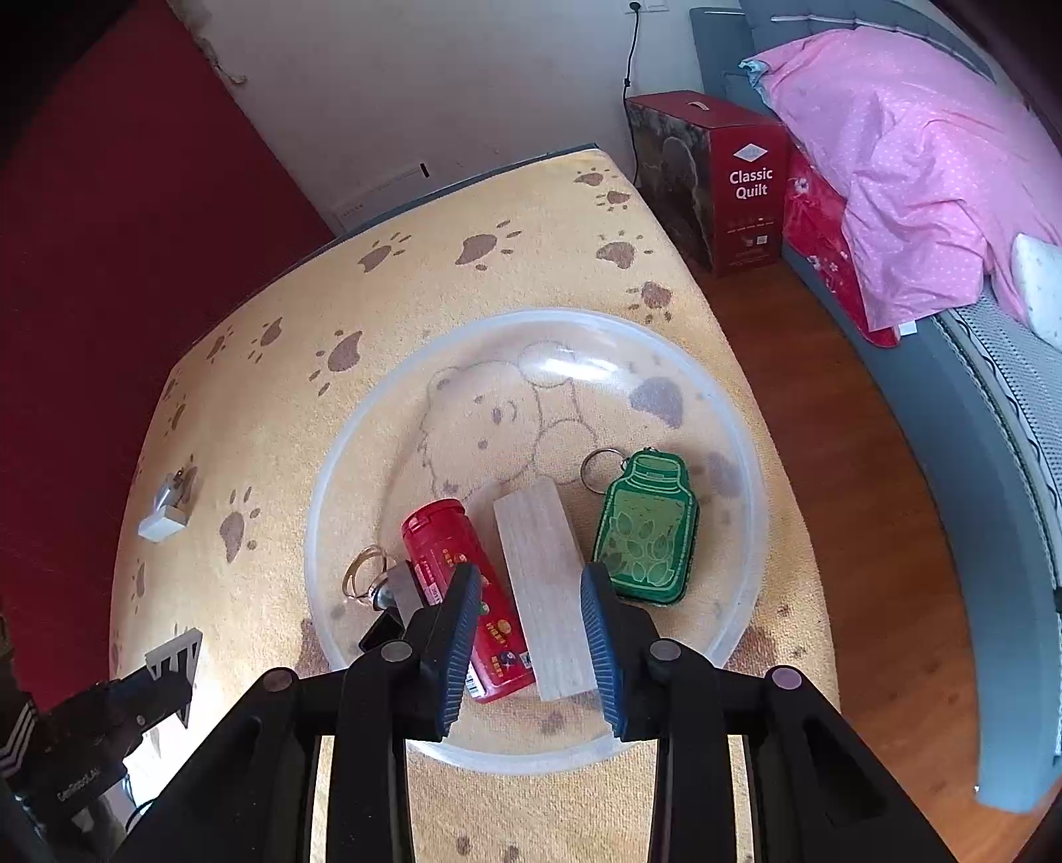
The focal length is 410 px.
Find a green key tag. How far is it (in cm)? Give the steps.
Position in the image: (647, 528)
Edge pixels: (601, 516), (695, 533)
Apparent size = √((695 - 601)² + (533 - 516)²) = 96 px
Actual size ≈ 4.1 cm
Depth = focal length × actual size / apparent size = 410 × 4.1 / 96 = 17.5 cm
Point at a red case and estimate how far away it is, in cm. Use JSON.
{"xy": [440, 538], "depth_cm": 17.8}
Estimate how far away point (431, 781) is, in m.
0.159
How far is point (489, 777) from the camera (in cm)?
15.5
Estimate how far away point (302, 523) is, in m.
0.248
